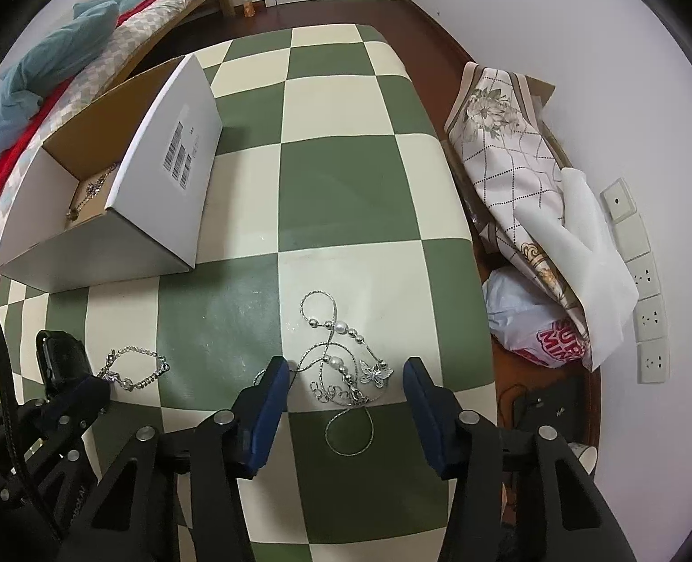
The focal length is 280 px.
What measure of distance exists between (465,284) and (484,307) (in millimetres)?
17

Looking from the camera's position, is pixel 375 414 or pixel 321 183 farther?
pixel 321 183

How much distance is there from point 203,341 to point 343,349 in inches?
2.85

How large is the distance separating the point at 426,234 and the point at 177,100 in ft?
0.507

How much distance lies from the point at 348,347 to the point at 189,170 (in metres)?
0.128

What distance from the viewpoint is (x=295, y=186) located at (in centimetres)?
15.3

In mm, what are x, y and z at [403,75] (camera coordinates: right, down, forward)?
(50, -181, 190)

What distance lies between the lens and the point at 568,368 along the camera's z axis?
0.519 m

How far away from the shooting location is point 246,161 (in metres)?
0.160

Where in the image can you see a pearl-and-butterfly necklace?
[343,352]

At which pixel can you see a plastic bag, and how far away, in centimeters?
(528, 316), 44.8 centimeters

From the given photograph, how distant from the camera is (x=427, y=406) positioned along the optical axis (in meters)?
0.080

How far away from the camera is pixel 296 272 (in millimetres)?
138

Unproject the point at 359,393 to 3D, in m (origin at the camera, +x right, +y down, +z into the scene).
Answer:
(0.006, 0.052, 0.121)

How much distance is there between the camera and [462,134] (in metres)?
0.478

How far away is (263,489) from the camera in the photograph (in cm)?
10.6

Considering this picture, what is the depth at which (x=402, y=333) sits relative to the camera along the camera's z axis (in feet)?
0.425

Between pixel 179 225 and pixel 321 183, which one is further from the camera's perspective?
pixel 321 183

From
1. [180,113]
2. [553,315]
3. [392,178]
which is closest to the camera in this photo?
[180,113]
